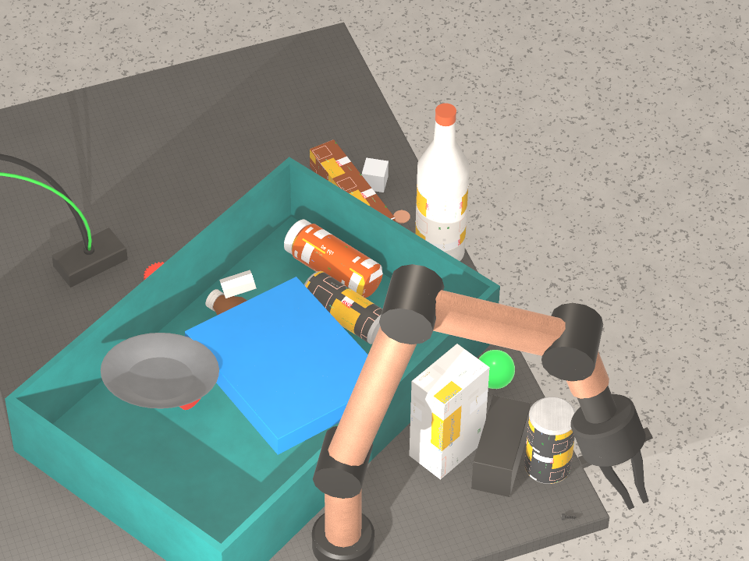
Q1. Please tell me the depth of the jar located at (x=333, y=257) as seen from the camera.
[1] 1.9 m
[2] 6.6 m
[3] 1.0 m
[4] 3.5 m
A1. 4

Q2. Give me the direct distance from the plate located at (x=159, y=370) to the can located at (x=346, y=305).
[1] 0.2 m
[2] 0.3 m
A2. 2

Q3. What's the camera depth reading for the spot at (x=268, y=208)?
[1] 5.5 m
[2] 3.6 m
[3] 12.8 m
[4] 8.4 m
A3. 2

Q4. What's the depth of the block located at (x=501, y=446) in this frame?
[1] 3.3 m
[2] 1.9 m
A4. 1

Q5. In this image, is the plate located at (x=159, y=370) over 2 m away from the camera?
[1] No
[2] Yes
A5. 2

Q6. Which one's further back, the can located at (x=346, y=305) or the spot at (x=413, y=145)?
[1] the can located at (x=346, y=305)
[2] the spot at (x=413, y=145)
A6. 2

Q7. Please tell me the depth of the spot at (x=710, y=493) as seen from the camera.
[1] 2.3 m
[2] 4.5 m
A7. 2

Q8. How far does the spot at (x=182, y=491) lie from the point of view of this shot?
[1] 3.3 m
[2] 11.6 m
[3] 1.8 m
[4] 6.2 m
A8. 1

